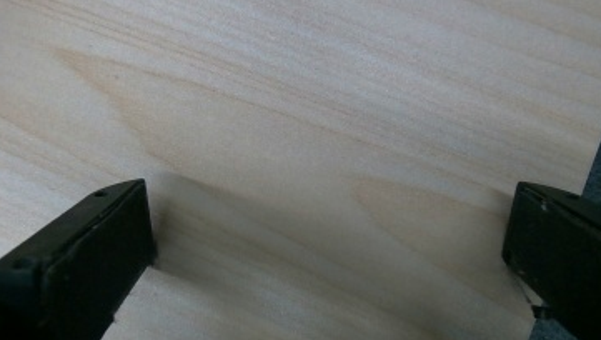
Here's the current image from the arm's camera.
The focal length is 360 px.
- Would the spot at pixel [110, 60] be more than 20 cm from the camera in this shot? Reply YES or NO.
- NO
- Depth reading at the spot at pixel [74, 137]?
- 11.3 cm
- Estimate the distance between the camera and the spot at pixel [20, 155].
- 11.3 cm
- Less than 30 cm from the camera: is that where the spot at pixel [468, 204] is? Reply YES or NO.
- YES
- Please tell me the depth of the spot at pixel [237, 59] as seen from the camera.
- 11.3 cm
